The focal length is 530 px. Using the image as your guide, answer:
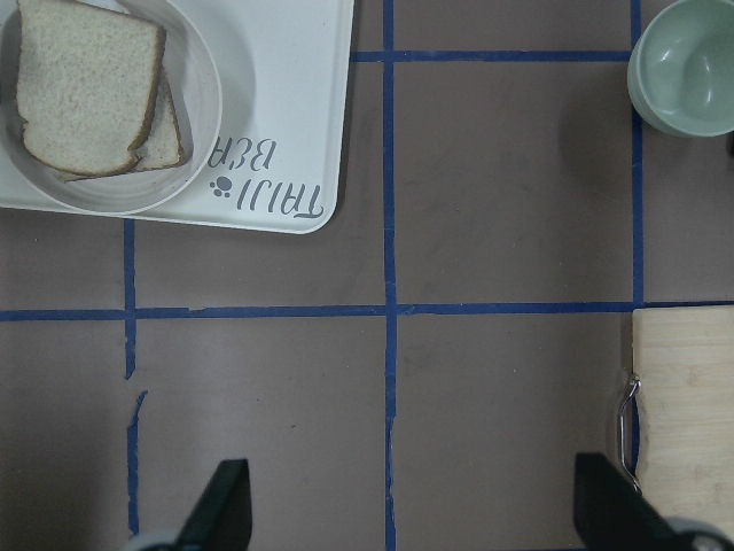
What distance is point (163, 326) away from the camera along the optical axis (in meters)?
0.49

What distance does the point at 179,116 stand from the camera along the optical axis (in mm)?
483

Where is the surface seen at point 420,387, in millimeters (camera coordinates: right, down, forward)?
(48, 106, 504)

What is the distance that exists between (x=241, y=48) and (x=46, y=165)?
7.96 inches

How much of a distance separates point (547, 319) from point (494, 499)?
17.9 cm

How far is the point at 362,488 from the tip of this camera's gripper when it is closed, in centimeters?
37.4

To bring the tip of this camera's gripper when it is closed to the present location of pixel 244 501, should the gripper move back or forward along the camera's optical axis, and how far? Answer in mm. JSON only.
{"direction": "back", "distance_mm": 21}

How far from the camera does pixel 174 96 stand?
1.587 feet

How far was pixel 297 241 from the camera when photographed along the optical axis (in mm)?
498

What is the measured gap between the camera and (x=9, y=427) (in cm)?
49.4

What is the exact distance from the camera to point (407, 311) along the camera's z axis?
0.50m

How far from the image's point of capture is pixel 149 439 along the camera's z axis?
49.6 cm

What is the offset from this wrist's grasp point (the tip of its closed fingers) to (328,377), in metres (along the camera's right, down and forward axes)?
(-0.050, 0.038, 0.342)

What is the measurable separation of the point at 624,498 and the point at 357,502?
1.399ft

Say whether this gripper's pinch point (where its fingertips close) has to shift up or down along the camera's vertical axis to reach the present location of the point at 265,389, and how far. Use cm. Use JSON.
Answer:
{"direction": "down", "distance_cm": 4.9}

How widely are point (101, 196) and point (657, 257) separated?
524 mm

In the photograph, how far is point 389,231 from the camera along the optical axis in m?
0.50

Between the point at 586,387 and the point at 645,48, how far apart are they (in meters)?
0.31

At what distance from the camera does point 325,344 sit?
501 mm

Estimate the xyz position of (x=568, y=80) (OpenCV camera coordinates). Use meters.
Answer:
(0.186, -0.182, 0.498)

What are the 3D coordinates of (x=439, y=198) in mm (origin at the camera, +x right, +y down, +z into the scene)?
(66, -73, 499)

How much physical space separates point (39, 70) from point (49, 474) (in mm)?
363
